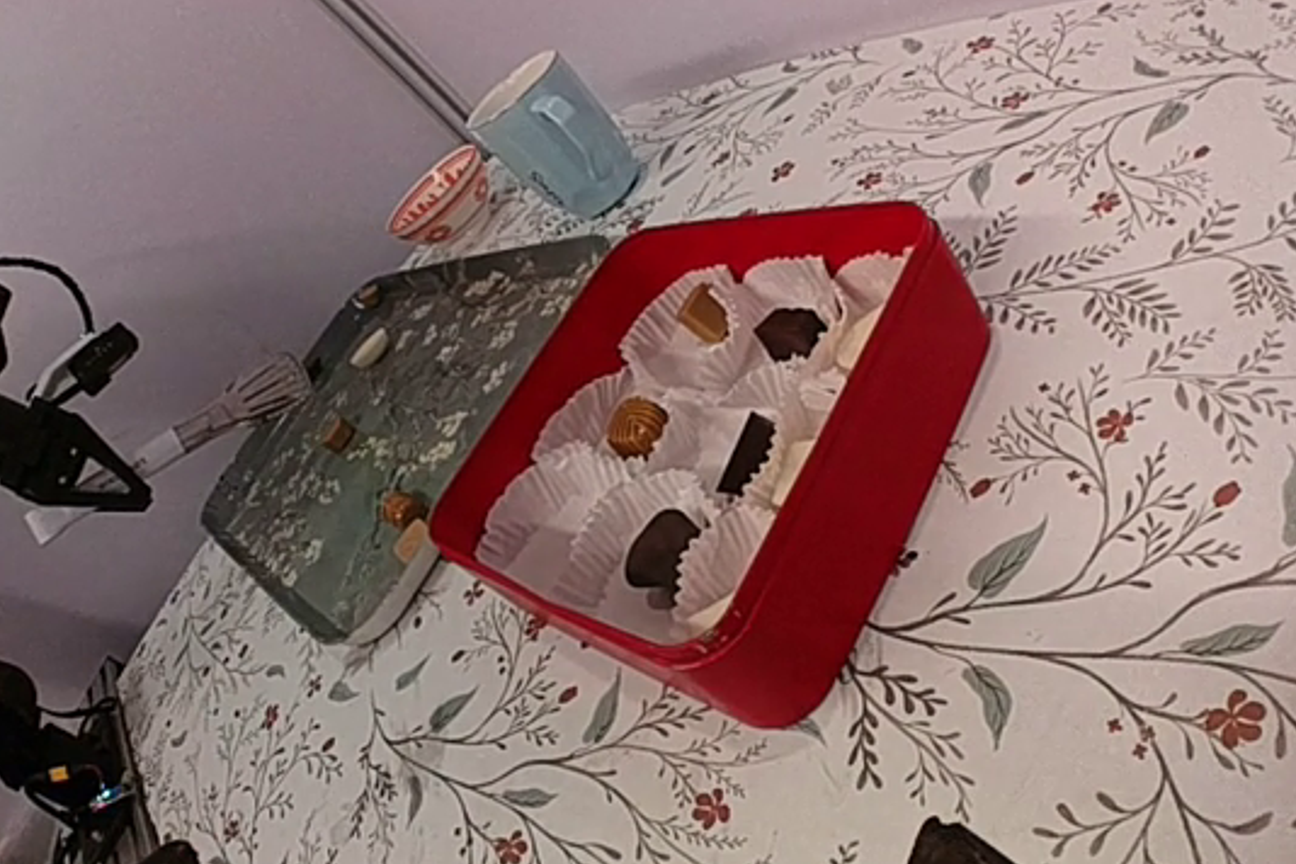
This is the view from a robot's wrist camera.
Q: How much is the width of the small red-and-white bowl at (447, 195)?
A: approx. 97 millimetres
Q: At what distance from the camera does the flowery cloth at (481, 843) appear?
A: approx. 306 millimetres
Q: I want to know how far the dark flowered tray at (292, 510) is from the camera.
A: approx. 631 millimetres
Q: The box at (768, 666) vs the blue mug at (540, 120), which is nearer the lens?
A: the box
